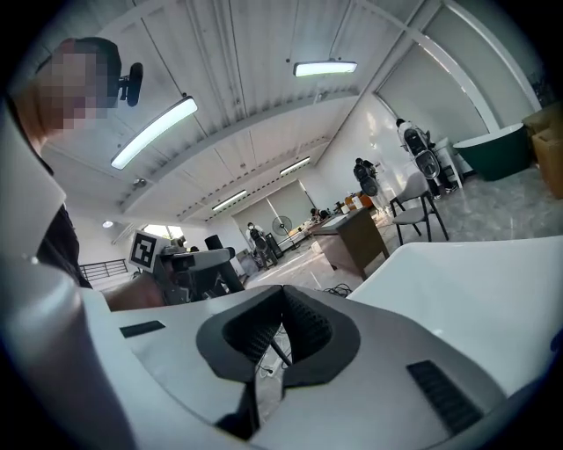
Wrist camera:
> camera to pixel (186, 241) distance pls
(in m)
4.44 metres
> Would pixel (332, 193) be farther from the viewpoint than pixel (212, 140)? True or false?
True
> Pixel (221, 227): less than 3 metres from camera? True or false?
False
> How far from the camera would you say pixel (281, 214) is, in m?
4.74 metres
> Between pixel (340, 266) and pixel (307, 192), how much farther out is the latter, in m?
3.03 metres
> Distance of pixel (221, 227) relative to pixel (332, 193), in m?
4.71 metres
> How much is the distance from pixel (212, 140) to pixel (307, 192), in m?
3.59 metres
